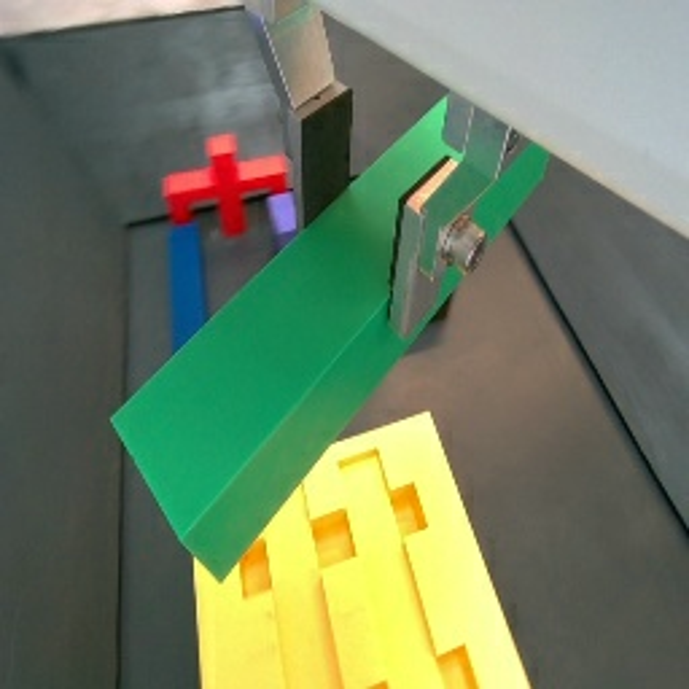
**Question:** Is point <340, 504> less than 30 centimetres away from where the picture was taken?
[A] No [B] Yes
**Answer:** A

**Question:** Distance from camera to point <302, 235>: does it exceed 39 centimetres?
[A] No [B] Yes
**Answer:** A

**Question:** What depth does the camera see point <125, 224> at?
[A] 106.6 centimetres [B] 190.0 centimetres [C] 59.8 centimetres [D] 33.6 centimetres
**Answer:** C

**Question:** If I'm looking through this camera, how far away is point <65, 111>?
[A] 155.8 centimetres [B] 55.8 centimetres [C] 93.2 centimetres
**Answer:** B

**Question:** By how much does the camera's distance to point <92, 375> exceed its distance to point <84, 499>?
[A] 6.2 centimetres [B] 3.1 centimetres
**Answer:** A

